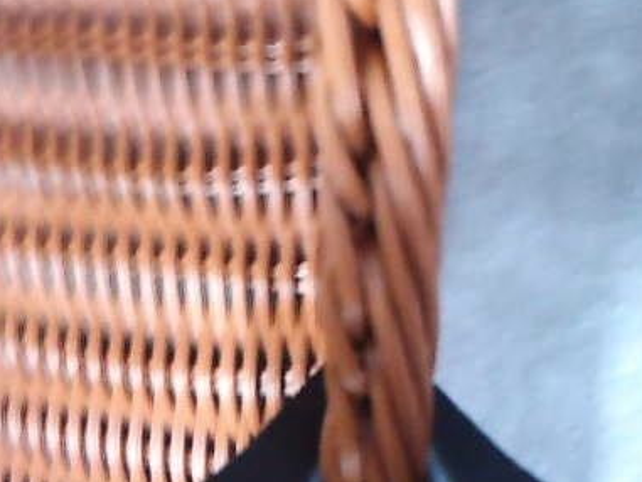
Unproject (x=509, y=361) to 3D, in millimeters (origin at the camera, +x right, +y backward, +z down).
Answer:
(38, -153, 25)

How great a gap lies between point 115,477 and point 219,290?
5.5 centimetres

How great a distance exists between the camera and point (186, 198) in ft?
0.503

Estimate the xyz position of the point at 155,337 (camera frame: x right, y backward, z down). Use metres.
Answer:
(-0.035, -0.164, 0.020)

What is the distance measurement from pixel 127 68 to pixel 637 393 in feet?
0.387

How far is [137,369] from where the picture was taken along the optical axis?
0.168m

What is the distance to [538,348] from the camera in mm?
149

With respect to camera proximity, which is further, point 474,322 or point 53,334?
point 53,334

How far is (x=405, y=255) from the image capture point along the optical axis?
0.279ft

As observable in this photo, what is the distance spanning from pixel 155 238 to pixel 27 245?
32 mm

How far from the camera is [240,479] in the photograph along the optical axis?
0.090 m

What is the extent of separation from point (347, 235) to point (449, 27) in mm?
25

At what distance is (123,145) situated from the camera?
0.509 ft

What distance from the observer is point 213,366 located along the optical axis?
161 millimetres

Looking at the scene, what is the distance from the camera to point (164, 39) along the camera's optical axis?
14.6 cm

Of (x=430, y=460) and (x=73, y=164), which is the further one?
(x=73, y=164)

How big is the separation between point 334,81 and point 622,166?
73 millimetres

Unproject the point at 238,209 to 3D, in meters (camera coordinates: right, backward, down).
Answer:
(-0.016, -0.150, -0.006)

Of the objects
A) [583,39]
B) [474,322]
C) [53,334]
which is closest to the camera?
[583,39]

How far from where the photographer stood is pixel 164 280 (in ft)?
0.525

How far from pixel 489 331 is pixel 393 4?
0.289 ft

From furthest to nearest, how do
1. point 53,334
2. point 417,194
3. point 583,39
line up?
point 53,334
point 583,39
point 417,194

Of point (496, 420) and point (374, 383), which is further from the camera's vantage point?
point (496, 420)
